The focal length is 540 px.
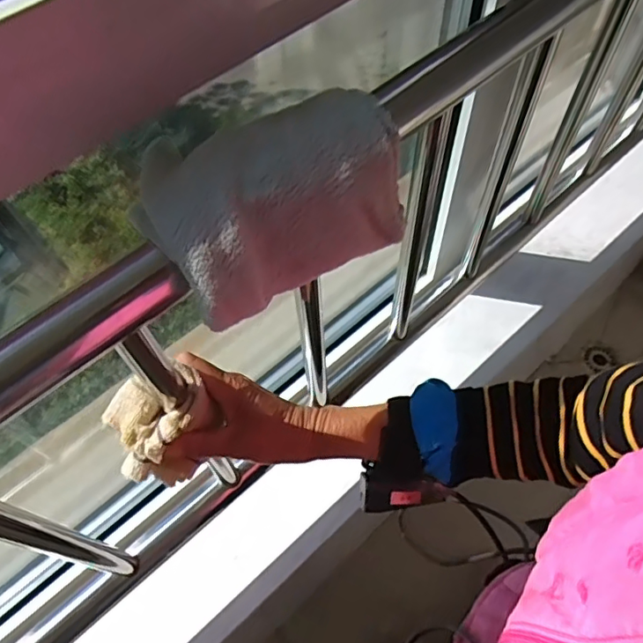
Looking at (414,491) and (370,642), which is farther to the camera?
(370,642)

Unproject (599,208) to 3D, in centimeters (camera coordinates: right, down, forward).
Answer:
(46.1, -18.8, 90.3)

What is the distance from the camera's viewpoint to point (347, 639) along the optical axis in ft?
4.783

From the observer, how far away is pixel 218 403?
41.1cm

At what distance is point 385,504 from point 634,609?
238 mm

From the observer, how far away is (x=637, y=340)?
1584mm

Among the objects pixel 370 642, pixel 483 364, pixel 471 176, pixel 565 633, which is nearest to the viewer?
pixel 565 633

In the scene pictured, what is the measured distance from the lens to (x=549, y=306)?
0.815m

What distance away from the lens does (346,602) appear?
147.6 cm

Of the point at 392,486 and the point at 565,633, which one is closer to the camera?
the point at 565,633

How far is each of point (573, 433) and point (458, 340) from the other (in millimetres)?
410

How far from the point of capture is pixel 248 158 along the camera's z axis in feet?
0.938

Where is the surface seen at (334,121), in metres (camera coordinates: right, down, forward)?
(0.007, -0.109, 0.298)

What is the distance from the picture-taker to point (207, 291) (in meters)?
0.268

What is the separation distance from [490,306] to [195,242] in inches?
24.55

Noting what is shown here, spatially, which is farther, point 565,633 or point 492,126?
point 492,126

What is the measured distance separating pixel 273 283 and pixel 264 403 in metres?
0.148

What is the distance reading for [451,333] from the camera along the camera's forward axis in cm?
78.5

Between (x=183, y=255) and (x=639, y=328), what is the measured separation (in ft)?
5.439

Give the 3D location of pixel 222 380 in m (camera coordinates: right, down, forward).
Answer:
(-0.075, 0.044, 0.411)

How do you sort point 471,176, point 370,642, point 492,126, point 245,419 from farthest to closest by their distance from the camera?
point 370,642 > point 471,176 > point 492,126 > point 245,419

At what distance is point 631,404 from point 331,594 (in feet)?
4.400

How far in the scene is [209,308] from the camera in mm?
271
